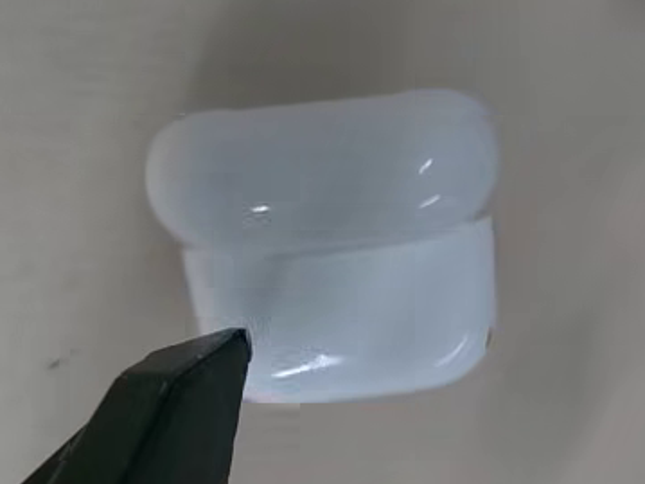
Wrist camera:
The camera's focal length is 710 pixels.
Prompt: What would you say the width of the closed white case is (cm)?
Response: Around 4.6 cm across.

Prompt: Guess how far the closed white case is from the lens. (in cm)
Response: 10.0 cm, roughly.

